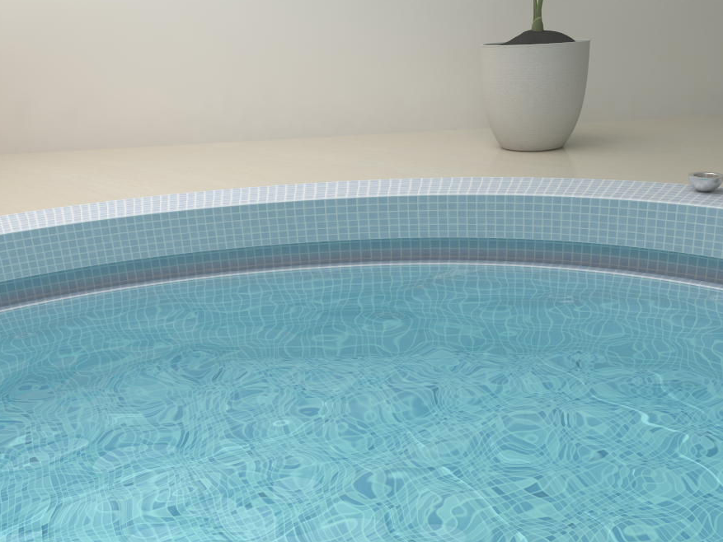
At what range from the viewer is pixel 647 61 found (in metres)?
5.47

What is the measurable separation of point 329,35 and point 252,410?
3835 millimetres

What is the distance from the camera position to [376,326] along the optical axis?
276 centimetres

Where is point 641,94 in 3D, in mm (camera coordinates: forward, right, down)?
(5547, 2119, -1336)

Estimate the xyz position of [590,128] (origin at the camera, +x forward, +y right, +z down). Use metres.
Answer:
(5.35, 1.67, -1.04)

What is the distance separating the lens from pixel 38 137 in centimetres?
560

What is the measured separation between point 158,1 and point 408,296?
11.3 feet

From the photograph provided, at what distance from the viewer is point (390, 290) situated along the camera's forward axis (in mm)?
3117

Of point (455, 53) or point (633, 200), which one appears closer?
point (633, 200)

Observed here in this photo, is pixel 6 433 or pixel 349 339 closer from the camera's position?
pixel 6 433

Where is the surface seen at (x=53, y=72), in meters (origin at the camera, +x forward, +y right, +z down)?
(5.44, -2.28, -1.46)

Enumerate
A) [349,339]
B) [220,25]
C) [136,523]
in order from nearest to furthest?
[136,523]
[349,339]
[220,25]

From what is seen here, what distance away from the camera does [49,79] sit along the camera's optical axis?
17.9 feet

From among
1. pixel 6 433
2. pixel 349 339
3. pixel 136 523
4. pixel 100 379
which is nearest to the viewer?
pixel 136 523

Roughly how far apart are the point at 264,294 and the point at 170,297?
0.41 metres

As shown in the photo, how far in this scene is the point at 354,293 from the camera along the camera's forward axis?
3.10m

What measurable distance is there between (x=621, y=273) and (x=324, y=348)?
1386 mm

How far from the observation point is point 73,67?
5.43 metres

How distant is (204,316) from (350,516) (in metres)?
1.43

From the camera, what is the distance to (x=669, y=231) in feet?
9.76

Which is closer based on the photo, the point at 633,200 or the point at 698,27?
the point at 633,200

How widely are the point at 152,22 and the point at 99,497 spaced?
432cm

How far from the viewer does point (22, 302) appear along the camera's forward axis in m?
3.19
